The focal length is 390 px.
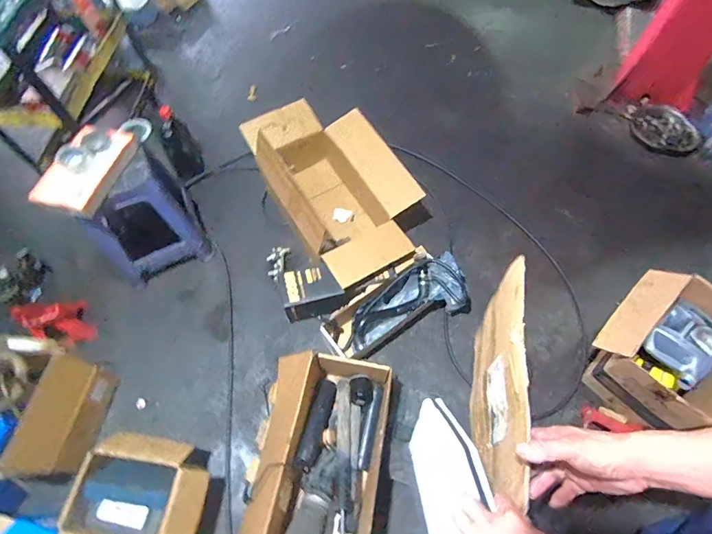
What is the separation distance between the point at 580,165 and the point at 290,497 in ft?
6.566

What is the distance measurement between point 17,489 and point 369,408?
1155 mm

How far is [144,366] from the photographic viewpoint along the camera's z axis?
1516 mm

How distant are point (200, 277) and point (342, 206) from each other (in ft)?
2.352

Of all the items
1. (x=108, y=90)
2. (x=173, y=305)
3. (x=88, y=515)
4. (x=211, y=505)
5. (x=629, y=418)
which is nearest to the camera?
(x=88, y=515)

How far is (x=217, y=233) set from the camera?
1.750 meters

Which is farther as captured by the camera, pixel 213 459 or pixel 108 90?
pixel 108 90

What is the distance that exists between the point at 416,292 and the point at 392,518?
756 mm

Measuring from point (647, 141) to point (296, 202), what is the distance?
1.977 meters

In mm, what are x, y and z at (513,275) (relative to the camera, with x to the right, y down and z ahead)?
(303, 17, 749)

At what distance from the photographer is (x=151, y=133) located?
5.793ft

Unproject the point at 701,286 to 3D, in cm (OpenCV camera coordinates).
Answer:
(119.1, 6.8, 134.3)

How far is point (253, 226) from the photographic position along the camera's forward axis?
6.001 ft

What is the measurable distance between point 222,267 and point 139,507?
908mm

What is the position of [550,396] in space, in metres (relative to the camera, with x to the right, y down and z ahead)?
(0.706, 0.469, 1.410)

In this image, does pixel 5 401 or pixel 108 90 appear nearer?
pixel 5 401

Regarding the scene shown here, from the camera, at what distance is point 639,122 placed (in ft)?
7.165

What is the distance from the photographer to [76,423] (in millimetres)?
1290

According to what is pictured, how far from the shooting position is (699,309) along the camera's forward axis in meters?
1.338

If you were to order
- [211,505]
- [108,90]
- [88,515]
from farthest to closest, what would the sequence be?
[108,90] > [211,505] > [88,515]

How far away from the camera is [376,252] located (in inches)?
62.14

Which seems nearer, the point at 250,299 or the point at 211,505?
the point at 211,505

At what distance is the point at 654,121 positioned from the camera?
2.183 metres
